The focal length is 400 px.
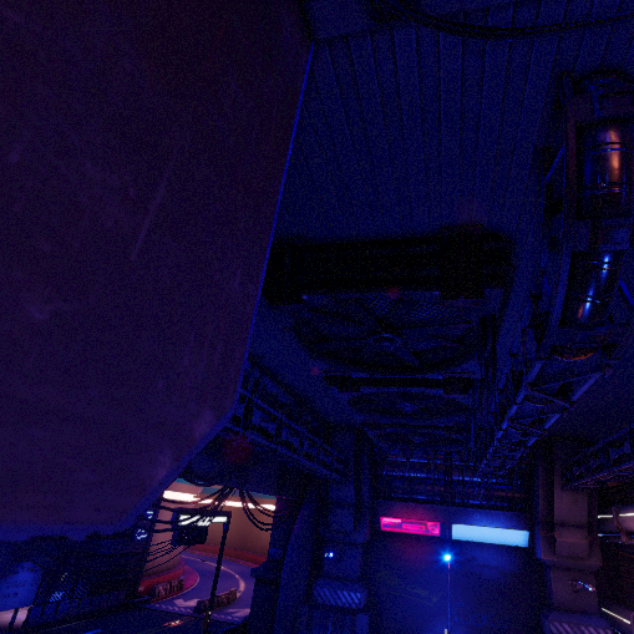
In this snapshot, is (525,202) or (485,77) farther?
(525,202)

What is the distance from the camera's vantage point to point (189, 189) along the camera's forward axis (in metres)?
2.39

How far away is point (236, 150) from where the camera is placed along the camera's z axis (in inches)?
115

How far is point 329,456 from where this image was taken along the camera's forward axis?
20675 millimetres

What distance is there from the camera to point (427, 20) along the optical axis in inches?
114

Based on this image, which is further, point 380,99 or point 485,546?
point 485,546

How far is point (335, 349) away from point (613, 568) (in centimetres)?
2403

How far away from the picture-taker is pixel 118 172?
1.90 m

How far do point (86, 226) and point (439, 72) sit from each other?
4.93 m

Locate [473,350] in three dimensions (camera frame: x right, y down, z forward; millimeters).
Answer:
(4013, 869, 9792)

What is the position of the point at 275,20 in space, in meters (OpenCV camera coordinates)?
(-0.34, -2.57, 3.66)

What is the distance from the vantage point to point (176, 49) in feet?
7.64

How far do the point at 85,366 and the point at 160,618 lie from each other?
3560 centimetres

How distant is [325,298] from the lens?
8.03m

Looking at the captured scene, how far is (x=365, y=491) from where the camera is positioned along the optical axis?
79.1ft

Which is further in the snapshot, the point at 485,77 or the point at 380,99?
the point at 380,99

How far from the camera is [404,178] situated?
6.60 metres

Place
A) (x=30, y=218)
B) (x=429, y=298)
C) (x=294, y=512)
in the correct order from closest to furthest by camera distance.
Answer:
(x=30, y=218)
(x=429, y=298)
(x=294, y=512)

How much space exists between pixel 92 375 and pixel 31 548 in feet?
119

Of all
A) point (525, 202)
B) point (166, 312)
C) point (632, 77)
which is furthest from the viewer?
point (525, 202)

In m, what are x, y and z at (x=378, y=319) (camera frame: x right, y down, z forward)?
(1.52, 0.08, 9.59)

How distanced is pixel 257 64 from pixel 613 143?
4.04 m

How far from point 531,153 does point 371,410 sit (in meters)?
12.7
